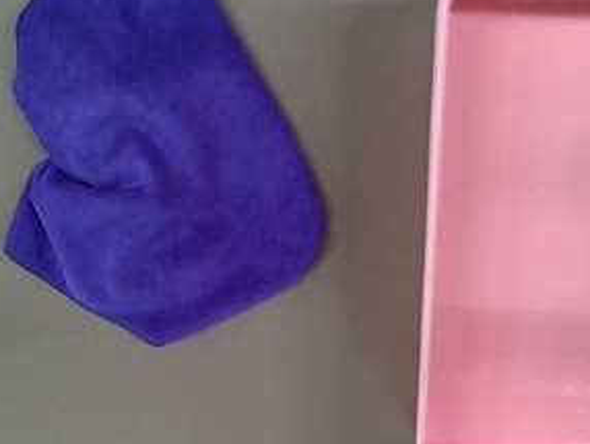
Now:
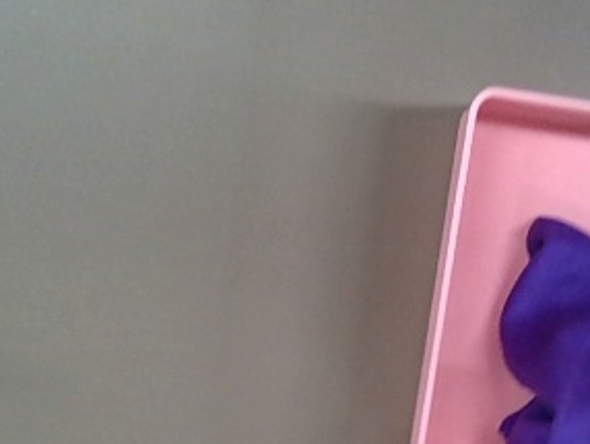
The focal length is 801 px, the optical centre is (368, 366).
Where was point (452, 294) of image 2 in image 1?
[449, 221]
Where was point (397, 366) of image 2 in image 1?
[393, 310]
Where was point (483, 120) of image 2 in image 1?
[463, 12]
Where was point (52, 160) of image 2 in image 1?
out of view
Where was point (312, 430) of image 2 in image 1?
[305, 390]
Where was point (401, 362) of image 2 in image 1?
[397, 305]
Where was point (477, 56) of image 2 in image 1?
out of view
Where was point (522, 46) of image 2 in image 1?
out of view
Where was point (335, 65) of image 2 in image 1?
out of view
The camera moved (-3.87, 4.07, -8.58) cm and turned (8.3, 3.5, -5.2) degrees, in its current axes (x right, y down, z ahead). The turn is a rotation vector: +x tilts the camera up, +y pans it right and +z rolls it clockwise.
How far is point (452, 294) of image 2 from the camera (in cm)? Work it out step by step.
Same point in image 1: (449, 221)
Lens distortion: small
With the camera's turn undone = (449, 221) rotated by (-8.3, -3.5, 5.2) degrees = (406, 344)
Shift in y = 344 - 294 = 50 px
Pixels from centre = 344 - 366 = -22 px
Depth = (focal length * move down - pixels from centre * move ahead) / shift = (801 * 4.07 - (-22) * (-8.58)) / 50 = (3260.07 - 188.76) / 50 = 3071.31 / 50 = 61.4 cm
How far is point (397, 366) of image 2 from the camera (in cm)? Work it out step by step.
Same point in image 1: (393, 310)
Lens distortion: small
With the camera's turn undone = (393, 310) rotated by (-8.3, -3.5, 5.2) degrees = (344, 426)
Shift in y = 426 - 366 = 60 px
Pixels from centre = 426 - 366 = 60 px
Depth = (focal length * move down - pixels from centre * move ahead) / shift = (801 * 4.07 - 60 * (-8.58)) / 60 = (3260.07 - (-514.8)) / 60 = 3774.87 / 60 = 62.9 cm
